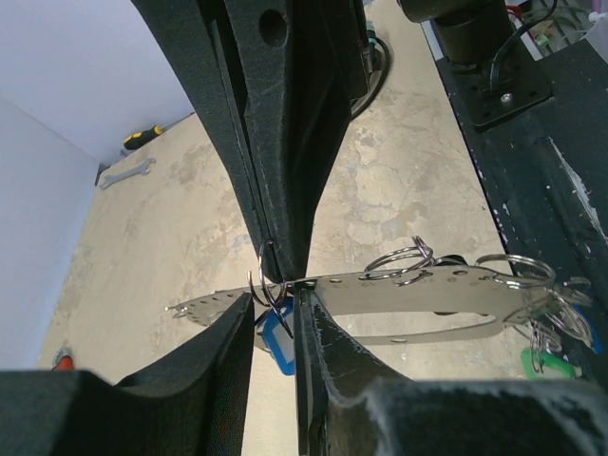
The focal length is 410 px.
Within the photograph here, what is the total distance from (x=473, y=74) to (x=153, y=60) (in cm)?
56.9

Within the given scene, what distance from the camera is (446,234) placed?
358 mm

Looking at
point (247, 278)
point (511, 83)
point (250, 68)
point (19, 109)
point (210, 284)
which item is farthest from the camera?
point (19, 109)

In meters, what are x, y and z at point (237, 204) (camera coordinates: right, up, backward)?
(-0.090, 0.031, -0.552)

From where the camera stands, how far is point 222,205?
1.860ft

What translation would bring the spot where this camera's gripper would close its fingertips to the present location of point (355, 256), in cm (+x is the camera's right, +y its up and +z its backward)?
(6.0, -0.2, -25.2)

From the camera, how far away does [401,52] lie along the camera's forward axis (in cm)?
51.3

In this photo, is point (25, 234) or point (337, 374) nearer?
point (337, 374)

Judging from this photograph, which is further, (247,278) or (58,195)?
(58,195)

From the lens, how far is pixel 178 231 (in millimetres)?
601

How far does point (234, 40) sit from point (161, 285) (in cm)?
49.0

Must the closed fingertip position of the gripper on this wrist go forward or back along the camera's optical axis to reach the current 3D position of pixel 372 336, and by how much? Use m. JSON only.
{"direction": "forward", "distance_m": 0.200}

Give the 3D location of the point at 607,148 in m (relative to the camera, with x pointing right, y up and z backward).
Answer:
(0.231, 0.060, -0.309)

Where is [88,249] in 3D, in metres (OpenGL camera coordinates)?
(-0.394, -0.039, -0.740)

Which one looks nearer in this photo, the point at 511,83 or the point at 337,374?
the point at 337,374

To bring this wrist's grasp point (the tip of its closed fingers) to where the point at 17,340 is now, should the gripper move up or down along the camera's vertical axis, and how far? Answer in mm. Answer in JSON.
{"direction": "down", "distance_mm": 162}

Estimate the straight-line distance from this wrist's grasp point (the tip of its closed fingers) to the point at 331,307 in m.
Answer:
0.027

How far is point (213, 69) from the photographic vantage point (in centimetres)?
11.9

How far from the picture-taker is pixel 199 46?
0.384 feet

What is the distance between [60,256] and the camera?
783 mm

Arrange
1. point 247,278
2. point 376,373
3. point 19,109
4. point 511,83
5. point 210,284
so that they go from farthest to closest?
point 19,109 → point 210,284 → point 247,278 → point 511,83 → point 376,373

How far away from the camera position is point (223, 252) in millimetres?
518

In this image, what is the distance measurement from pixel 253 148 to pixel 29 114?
0.914 meters

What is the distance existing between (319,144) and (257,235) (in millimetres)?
47

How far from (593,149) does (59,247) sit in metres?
0.854

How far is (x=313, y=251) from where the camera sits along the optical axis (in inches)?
17.05

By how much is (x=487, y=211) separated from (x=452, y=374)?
0.456 feet
